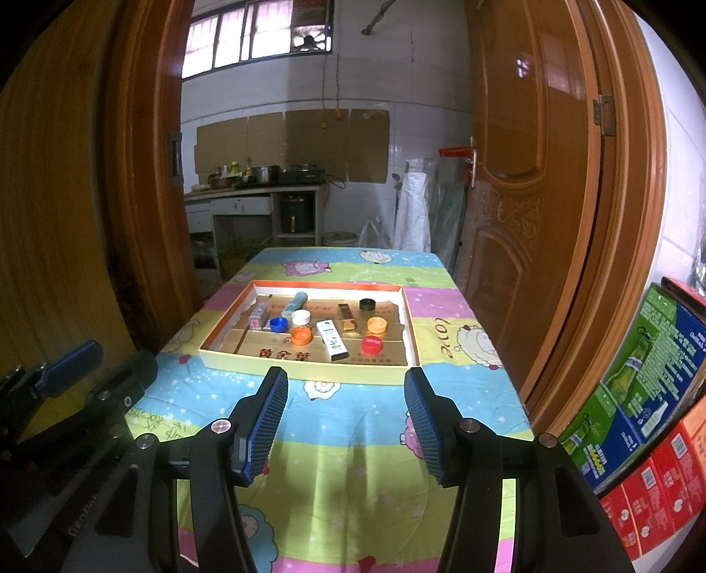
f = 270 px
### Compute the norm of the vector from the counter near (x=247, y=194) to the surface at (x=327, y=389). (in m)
approx. 1.814m

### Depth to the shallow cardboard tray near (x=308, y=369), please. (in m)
approx. 0.325m

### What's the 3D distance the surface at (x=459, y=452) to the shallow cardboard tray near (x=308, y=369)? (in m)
approx. 0.270m

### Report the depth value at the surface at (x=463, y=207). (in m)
approx. 1.294m

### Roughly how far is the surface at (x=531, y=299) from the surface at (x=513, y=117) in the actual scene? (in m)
approx. 0.598m

